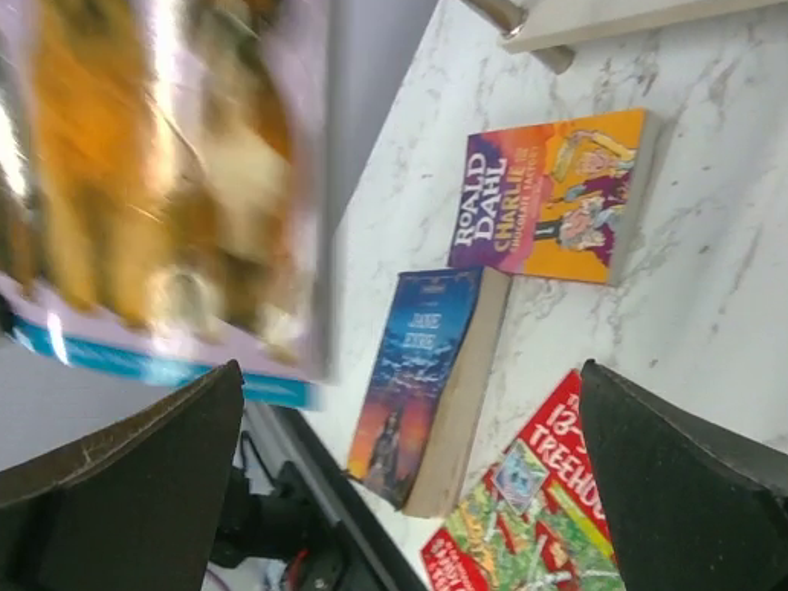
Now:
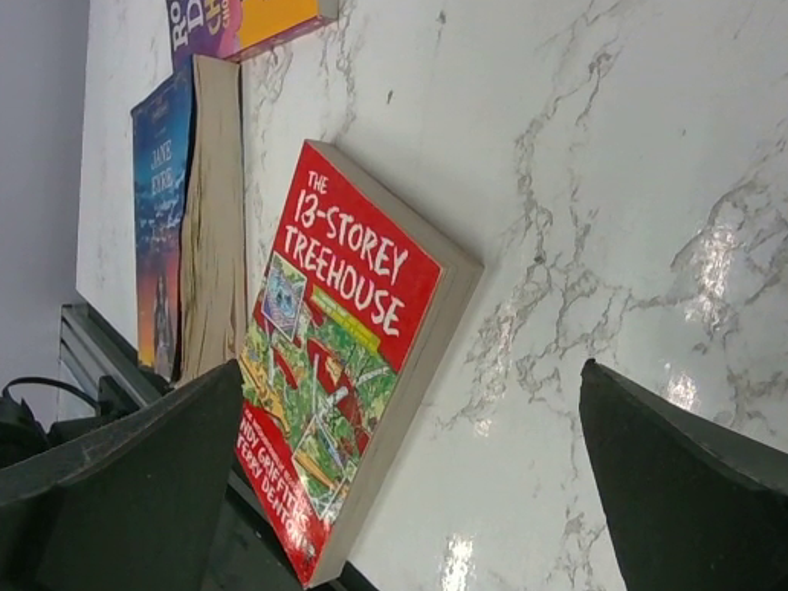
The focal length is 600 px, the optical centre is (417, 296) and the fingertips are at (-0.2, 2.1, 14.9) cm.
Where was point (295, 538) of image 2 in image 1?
out of view
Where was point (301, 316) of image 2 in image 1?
[535, 500]
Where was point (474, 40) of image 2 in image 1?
[740, 356]
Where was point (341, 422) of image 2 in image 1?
out of view
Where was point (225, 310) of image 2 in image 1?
[450, 461]
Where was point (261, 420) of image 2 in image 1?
[468, 566]
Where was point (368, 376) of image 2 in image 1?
[595, 573]
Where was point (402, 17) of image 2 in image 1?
[677, 312]
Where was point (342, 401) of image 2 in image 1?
[562, 582]
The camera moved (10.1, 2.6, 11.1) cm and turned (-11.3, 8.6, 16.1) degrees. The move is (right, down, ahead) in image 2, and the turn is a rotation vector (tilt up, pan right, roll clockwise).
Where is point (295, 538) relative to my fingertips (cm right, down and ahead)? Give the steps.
In image 1: out of view, so can't triangulate
Depth ≈ 31.6 cm
Right of the camera ≈ -6.5 cm
Down from the camera ≈ 12.9 cm
Offset = (right, down, depth) − fingertips = (-6.5, 12.9, 31.6) − (-0.2, 2.1, 14.9) = (-6.3, 10.8, 16.7) cm
Between the fingers? no
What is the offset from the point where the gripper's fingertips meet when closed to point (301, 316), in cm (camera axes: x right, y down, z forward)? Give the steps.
In image 1: (535, 500)
Lens distortion: small
With the camera's turn undone = (535, 500) rotated by (11.3, -8.6, -16.1) degrees = (474, 348)
Disparity in x = 474 − 301 = 173 px
Pixels from centre = 474 − 417 = 57 px
Depth = (focal length × move right − pixels from centre × move ahead) / disparity = (600 × 10.1 − 57 × 11.1) / 173 = (6060 − 632.7) / 173 = 5427.3 / 173 = 31.4 cm
Right of the camera = (x − centre x) × depth / focal length = (301 − 417) × 31.4 / 600 = -6.1 cm
Down from the camera = (y − centre y) × depth / focal length = (316 − 296) × 31.4 / 600 = 1.0 cm
Offset = (right, down, depth) − fingertips = (-6.1, 1.0, 31.4) − (-0.2, 2.1, 14.9) = (-5.9, -1.1, 16.5) cm
Between the fingers? no
